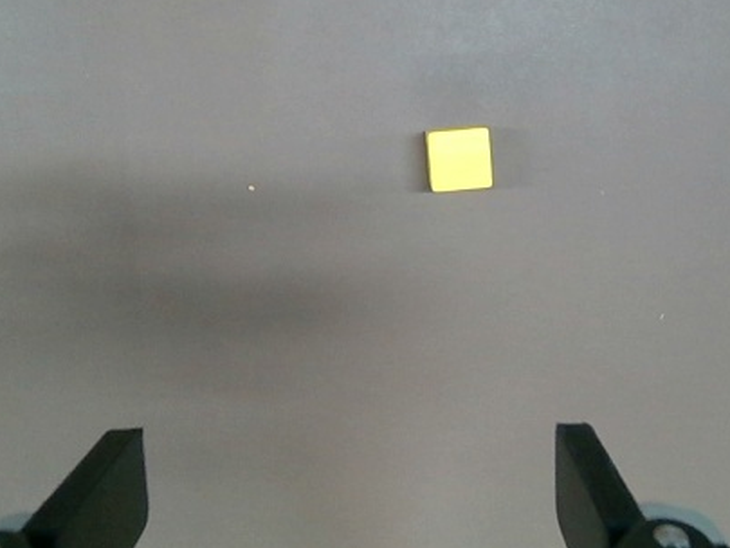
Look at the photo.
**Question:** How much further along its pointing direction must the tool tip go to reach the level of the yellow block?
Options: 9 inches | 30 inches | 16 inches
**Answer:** 16 inches

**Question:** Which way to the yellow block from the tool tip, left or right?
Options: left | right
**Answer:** right

